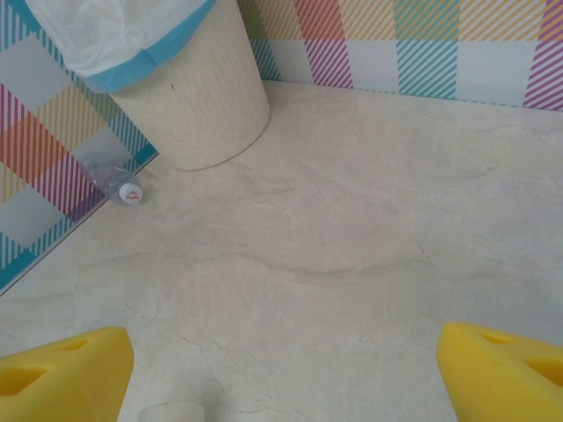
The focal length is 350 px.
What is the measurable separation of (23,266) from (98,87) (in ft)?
1.330

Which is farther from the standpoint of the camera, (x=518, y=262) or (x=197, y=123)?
(x=197, y=123)

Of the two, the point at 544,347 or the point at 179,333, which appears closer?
the point at 544,347

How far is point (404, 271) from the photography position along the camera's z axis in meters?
0.352

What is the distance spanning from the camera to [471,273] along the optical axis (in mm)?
328

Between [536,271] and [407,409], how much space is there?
0.171 m

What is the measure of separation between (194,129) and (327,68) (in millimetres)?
274

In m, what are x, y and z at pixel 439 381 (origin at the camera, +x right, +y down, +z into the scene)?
(0.133, 0.139, 0.281)

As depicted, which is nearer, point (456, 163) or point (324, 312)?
point (324, 312)

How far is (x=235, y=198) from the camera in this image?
0.511 meters

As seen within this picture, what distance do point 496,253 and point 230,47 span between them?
1.355 feet

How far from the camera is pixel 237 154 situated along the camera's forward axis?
0.578m

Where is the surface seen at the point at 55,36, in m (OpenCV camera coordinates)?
(-0.270, -0.214, 0.417)

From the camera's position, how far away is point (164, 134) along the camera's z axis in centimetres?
52.9

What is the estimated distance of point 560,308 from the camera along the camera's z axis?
28.6 cm

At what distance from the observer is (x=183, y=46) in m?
0.419

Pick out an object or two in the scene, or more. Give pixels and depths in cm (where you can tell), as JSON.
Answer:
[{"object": "white round cap", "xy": [171, 411]}, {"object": "wall-side bottle", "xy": [119, 181], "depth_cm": 63.3}, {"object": "bin", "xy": [198, 114], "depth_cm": 49.8}]

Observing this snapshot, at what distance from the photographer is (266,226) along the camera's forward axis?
45.5 cm
